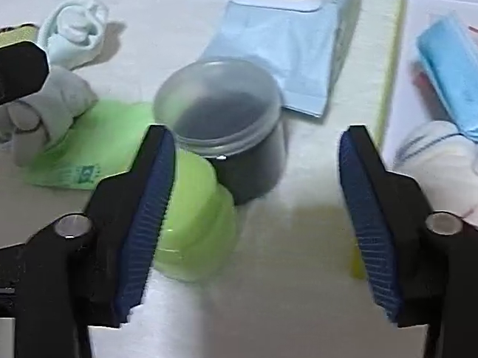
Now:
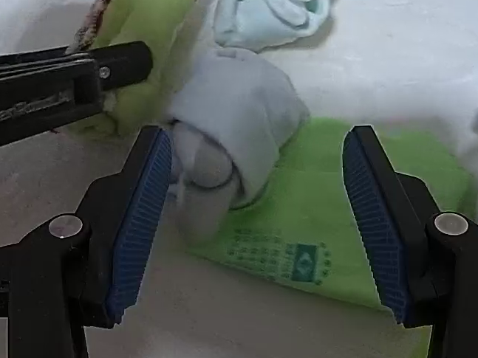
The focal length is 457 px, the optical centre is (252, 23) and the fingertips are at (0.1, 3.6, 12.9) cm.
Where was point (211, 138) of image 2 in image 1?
[23, 105]
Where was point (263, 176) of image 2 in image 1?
[61, 130]
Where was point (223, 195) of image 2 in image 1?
[35, 136]
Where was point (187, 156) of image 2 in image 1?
[13, 115]
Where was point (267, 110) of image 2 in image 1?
[60, 91]
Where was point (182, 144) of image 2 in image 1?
[9, 111]
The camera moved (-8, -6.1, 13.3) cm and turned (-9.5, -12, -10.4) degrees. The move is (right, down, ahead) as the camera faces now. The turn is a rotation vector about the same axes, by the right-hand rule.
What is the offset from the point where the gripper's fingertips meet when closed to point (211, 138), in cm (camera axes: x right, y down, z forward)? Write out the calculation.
In image 1: (23, 105)
Lens distortion: significant, but it mostly cancels in the depth
With the camera's turn undone = (23, 105) rotated by (9.5, 12, 10.4) degrees = (131, -5)
Parallax in y = -5 − 138 = -143 px
Pixels from centre = -5 − 23 = -28 px
Depth = (focal length × move down − pixels from centre × move ahead) ÷ parallax = (457 × (-6.1) − (-28) × 13.3) ÷ (-143) = (-2787.7 − (-372.4)) ÷ (-143) = -2415.3 ÷ (-143) = 16.9 cm
Right of the camera = (x − centre x) × depth ÷ focal length = (211 − 252) × 16.9 ÷ 457 = -1.5 cm
Down from the camera = (y − centre y) × depth ÷ focal length = (138 − 23) × 16.9 ÷ 457 = 4.3 cm
Offset = (right, down, depth) − fingertips = (-1.5, 4.3, 16.9) − (0.1, 3.6, 12.9) = (-1.6, 0.7, 4.0) cm
Between the fingers? no
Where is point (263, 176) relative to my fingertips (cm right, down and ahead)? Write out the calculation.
In image 1: (61, 130)
Lens distortion: significant, but it mostly cancels in the depth
With the camera's turn undone = (61, 130) rotated by (9.5, 12, 10.4) degrees = (160, 24)
Parallax in y = 24 − 176 = -152 px
Pixels from centre = 24 − 23 = 1 px
Depth = (focal length × move down − pixels from centre × move ahead) ÷ parallax = (457 × (-6.1) − 1 × 13.3) ÷ (-152) = (-2787.7 − 13.3) ÷ (-152) = -2801 ÷ (-152) = 18.4 cm
Right of the camera ≈ 0.5 cm
Down from the camera ≈ 6.4 cm
Offset = (right, down, depth) − fingertips = (0.5, 6.4, 18.4) − (0.1, 3.6, 12.9) = (0.4, 2.8, 5.5) cm
Between the fingers? no
